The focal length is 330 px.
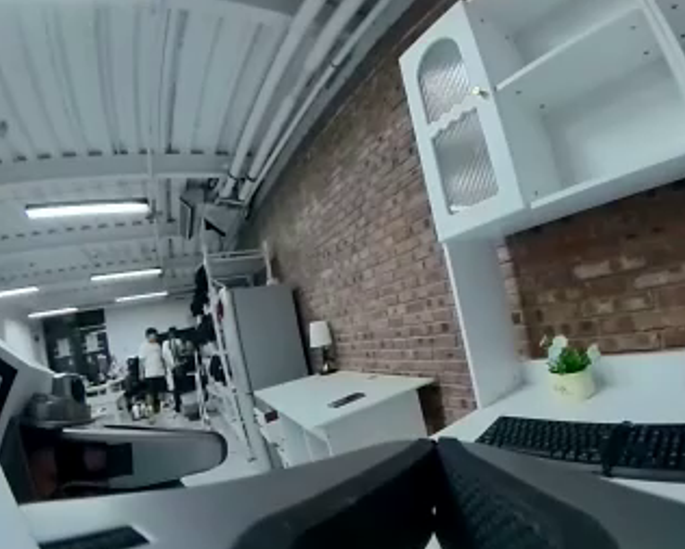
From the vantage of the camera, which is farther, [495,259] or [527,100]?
[495,259]

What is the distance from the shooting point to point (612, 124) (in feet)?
2.04

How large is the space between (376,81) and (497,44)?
40.04 inches

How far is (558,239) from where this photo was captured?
0.87 m

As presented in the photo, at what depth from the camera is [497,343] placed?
92.6 cm

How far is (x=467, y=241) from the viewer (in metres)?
0.95

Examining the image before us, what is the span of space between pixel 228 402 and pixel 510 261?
2.99 meters

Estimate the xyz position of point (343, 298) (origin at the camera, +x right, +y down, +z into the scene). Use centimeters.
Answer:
(0.4, 15.7, 219.7)

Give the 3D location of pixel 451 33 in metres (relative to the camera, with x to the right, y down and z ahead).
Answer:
(0.269, -0.694, 0.780)

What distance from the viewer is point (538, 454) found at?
46.1 cm

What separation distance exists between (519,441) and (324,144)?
2.19m

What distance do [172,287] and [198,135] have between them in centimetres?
349.5

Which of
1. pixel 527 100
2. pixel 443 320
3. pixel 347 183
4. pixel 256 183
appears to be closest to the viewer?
pixel 527 100

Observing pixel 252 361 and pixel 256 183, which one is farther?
pixel 256 183

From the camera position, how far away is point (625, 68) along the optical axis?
53.9 cm

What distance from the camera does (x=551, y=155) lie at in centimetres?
77.2

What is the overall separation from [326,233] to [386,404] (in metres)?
1.34

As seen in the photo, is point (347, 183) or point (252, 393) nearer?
point (347, 183)

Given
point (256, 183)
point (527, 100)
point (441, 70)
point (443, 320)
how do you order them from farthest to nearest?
point (256, 183)
point (443, 320)
point (441, 70)
point (527, 100)

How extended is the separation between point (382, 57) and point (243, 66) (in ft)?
3.77

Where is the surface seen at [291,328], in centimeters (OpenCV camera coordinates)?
(-43.8, 45.4, 284.1)

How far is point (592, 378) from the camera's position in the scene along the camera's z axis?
26.26 inches

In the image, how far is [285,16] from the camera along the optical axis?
5.257 ft
